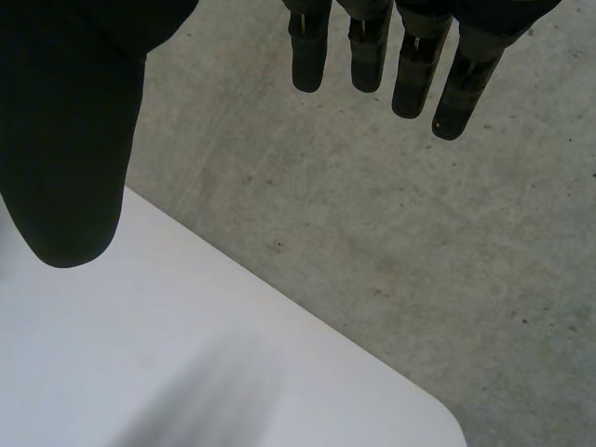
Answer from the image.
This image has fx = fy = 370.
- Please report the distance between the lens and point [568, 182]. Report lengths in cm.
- 58.5 cm
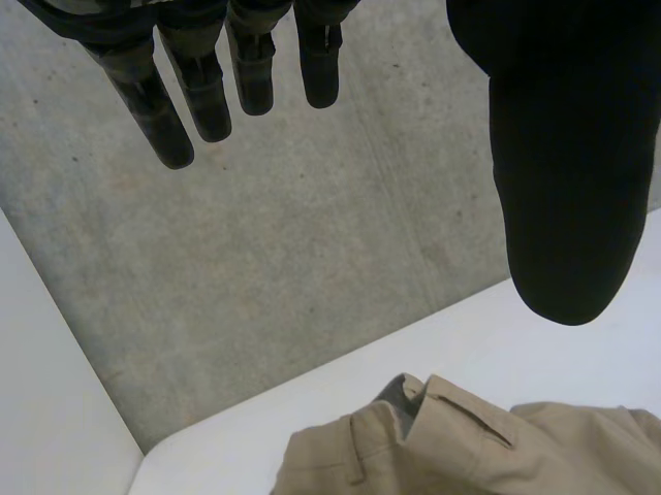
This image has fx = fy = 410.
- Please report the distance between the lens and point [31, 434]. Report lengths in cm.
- 48.2 cm
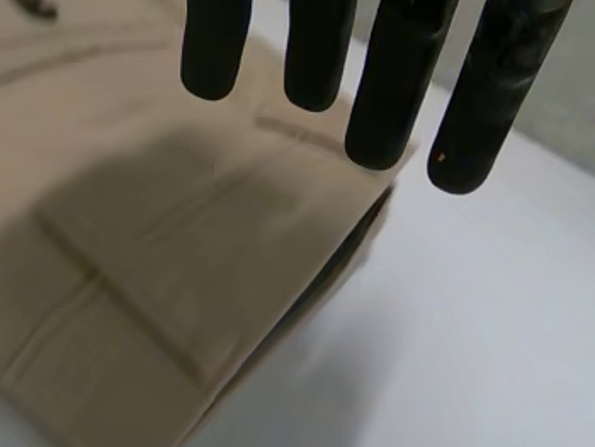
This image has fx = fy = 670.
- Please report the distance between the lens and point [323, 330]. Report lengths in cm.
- 23.2 cm
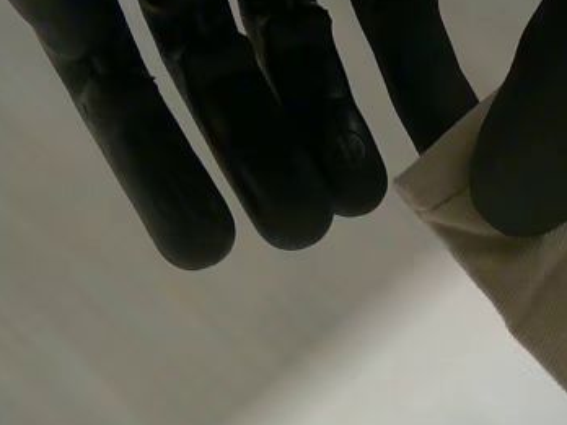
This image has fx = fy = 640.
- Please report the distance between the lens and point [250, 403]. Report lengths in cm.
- 60.5 cm
